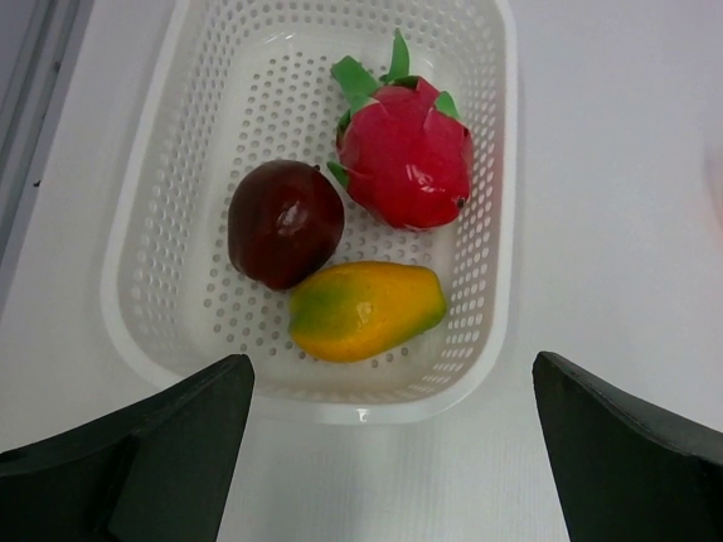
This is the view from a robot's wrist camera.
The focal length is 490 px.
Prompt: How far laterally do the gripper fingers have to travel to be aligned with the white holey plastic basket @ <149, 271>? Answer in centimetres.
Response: Maybe 15.5 cm left.

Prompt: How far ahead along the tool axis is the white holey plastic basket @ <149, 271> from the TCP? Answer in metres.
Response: It's 0.135 m.

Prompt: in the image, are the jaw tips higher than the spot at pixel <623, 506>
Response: Yes.

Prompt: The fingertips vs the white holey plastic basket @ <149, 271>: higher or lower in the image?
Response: In the image, the fingertips appear lower than the white holey plastic basket @ <149, 271>.

